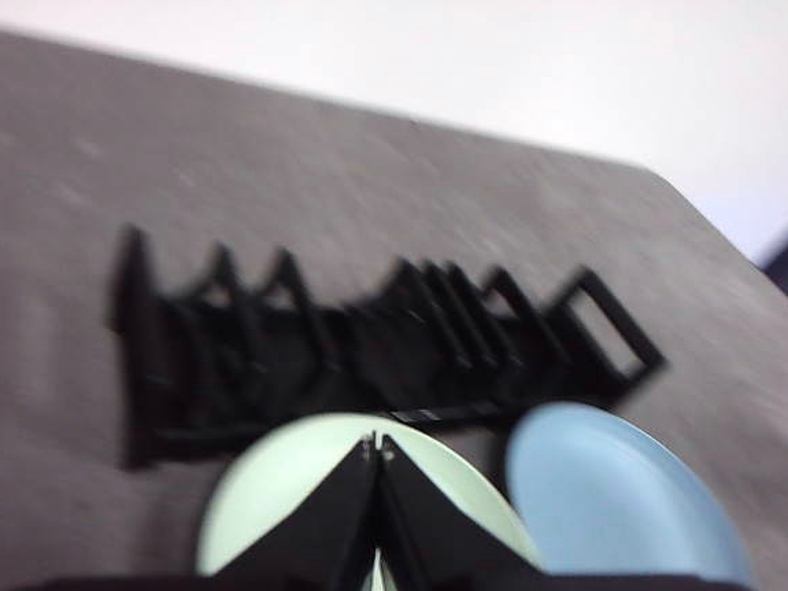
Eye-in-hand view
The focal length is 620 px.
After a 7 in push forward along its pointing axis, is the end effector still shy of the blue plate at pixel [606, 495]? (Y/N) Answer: Y
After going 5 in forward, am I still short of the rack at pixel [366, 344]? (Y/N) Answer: Y
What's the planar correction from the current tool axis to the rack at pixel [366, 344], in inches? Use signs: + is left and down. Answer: 0.3, 4.0
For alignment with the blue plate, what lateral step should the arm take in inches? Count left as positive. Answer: -6.9
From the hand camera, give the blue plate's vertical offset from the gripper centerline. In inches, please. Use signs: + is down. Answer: 8.3
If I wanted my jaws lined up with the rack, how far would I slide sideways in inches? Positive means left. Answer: 0.3
